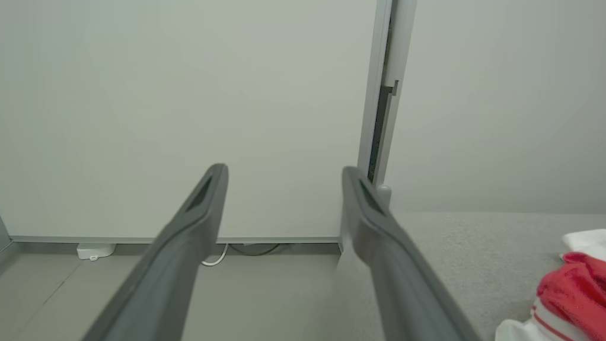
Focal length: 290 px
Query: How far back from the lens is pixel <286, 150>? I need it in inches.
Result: 27.4 in
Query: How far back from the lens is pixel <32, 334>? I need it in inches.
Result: 23.2 in
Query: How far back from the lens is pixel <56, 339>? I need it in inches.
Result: 23.1 in
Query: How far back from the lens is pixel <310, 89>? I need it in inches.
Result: 25.0 in
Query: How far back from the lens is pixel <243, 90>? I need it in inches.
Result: 24.5 in
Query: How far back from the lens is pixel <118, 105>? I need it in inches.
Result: 24.2 in
